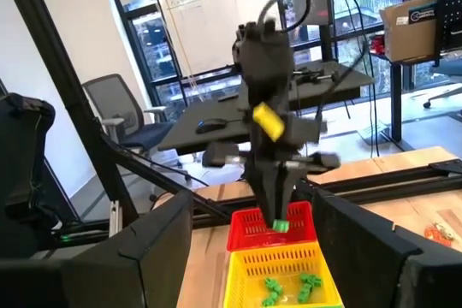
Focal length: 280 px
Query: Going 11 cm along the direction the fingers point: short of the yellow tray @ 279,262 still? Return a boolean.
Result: True
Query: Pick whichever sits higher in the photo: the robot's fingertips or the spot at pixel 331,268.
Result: The robot's fingertips
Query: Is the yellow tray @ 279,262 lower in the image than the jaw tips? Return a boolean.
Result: True
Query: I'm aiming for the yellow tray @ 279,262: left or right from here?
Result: Right
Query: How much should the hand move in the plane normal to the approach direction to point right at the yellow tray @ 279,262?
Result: Right: 6.9 cm / down: 27.0 cm
